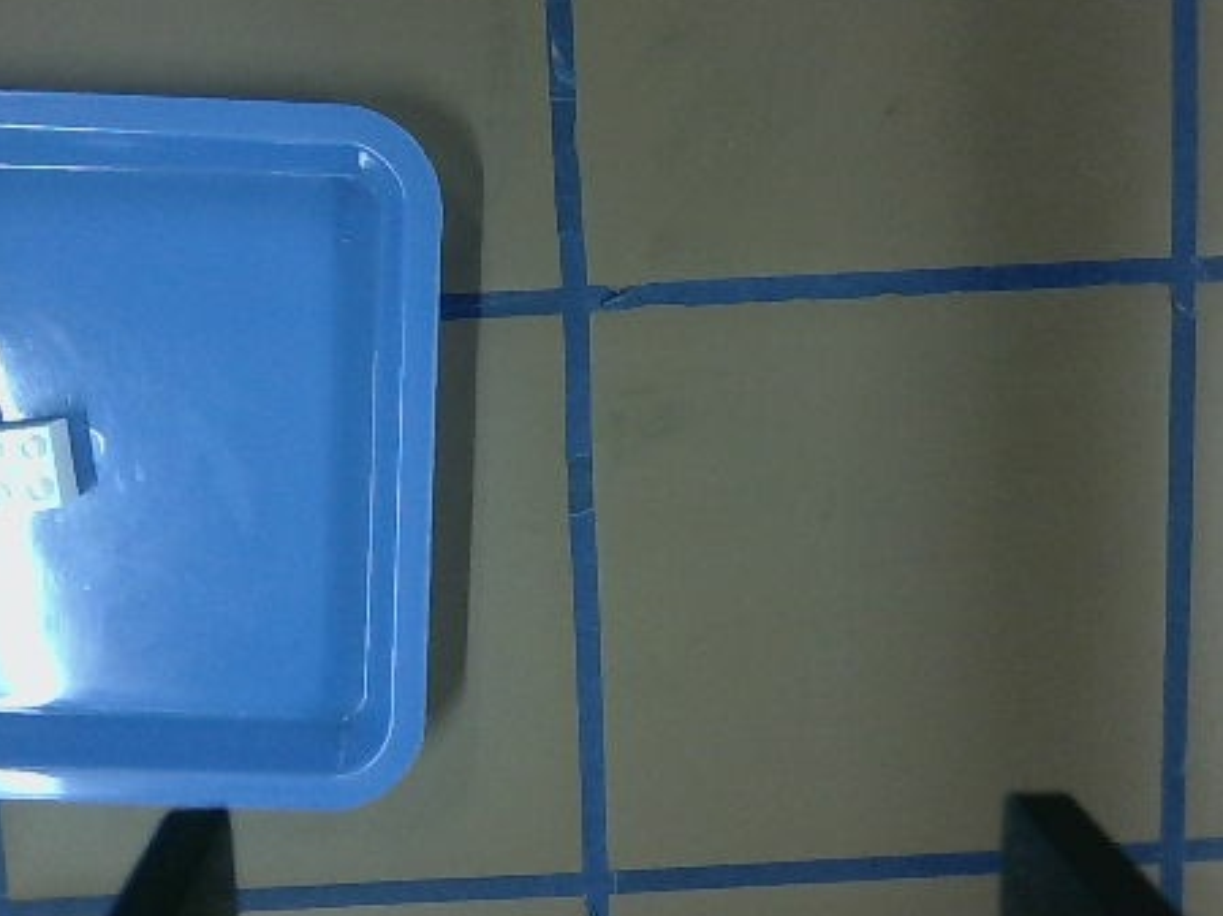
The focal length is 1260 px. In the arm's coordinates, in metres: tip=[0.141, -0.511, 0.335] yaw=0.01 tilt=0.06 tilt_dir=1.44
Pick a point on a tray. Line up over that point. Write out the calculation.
Tray: at (186, 265)
Spot straight below the gripper: (543, 476)
Error right in the picture ≈ -0.136 m
Error up in the picture ≈ 0.085 m
Picture right, in the arm's axes = (cos(yaw), sin(yaw)) = (cos(0.01), sin(0.01)) = (1.000, 0.010)
Picture up, in the arm's axes = (-sin(yaw), cos(yaw)) = (-0.010, 1.000)
Move = error right × picture right + error up × picture up = -0.136 × (1.000, 0.010) + 0.085 × (-0.010, 1.000) = (-0.137, 0.084) m
New position = tip + move = (0.141, -0.511) + (-0.137, 0.084) = (0.004, -0.427) m
Length of the move = √((-0.137)² + 0.084²) = 0.161 m
Lined up to begin with (within 0.02 m)? 0.161 ≥ 0.02, so no
